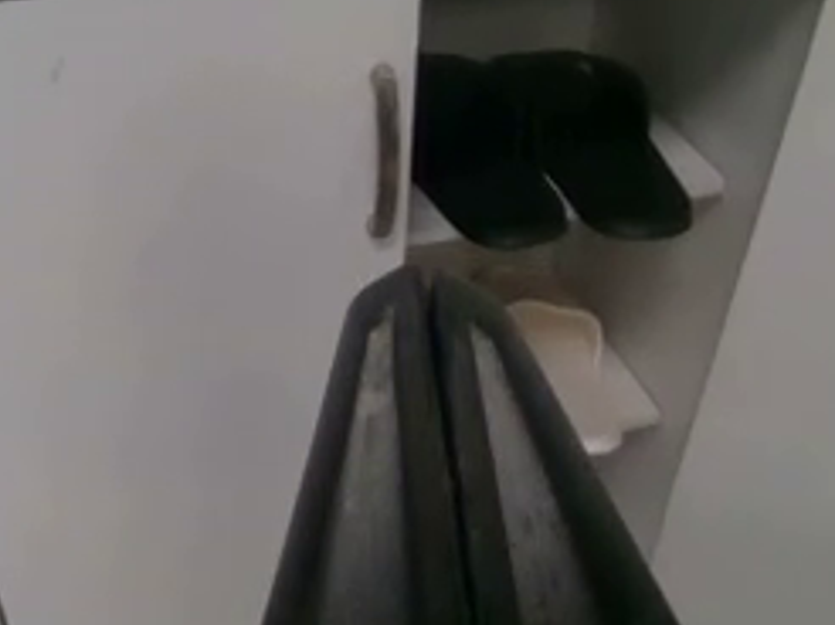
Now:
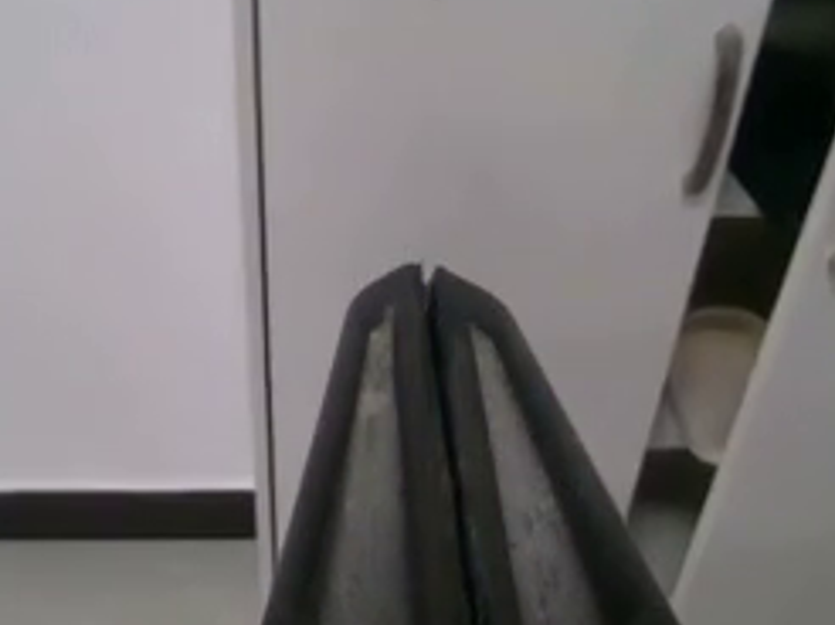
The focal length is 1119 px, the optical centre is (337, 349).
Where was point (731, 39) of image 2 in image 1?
[385, 77]
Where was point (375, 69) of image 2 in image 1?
[0, 163]
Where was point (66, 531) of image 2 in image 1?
out of view
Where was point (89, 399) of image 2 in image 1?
out of view
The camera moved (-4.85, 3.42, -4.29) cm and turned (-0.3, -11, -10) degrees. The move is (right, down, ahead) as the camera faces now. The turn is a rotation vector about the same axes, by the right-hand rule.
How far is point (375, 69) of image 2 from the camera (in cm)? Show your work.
Same point in image 1: (0, 163)
Lens distortion: small
Corrected for the turn = (0, 163) rotated by (0.3, 11, 10) degrees = (259, 128)
Disparity in x = 259 - 375 = -116 px
Pixels from centre = 259 - 337 = -78 px
Depth = (focal length × move right - pixels from centre × move ahead) / disparity = (1119 × (-4.85) - (-78) × (-4.29)) / (-116) = (-5427.15 - 334.62) / (-116) = -5761.77 / (-116) = 49.7 cm
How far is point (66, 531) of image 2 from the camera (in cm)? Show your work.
Same point in image 1: out of view, so can't triangulate
Depth ≈ 107.3 cm
